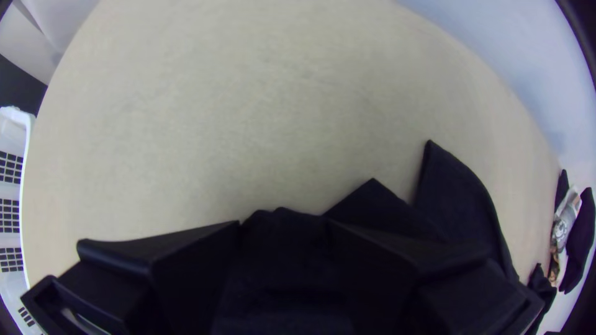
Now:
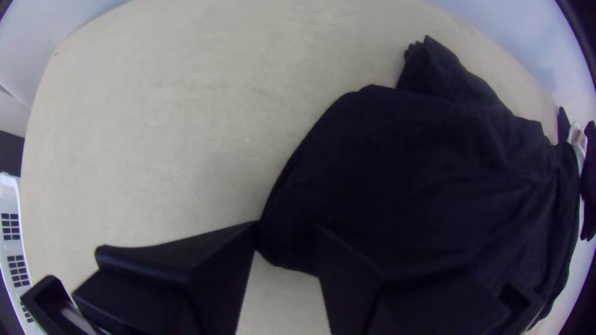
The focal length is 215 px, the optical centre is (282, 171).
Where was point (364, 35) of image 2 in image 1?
[439, 79]
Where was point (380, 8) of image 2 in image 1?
[450, 58]
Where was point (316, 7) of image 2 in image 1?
[408, 42]
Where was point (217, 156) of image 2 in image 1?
[328, 147]
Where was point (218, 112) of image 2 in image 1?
[333, 108]
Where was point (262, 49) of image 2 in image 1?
[370, 65]
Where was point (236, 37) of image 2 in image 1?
[348, 45]
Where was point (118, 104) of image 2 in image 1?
[213, 63]
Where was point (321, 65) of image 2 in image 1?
[412, 95]
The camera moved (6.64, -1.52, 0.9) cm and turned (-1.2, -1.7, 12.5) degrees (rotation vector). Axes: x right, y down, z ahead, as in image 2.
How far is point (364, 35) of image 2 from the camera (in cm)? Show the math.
In image 1: (439, 79)
Lens distortion: too large to triangulate
Depth ≈ 13.2 cm
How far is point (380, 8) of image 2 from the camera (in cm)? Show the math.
In image 1: (450, 58)
Lens distortion: too large to triangulate
Depth ≈ 13.7 cm
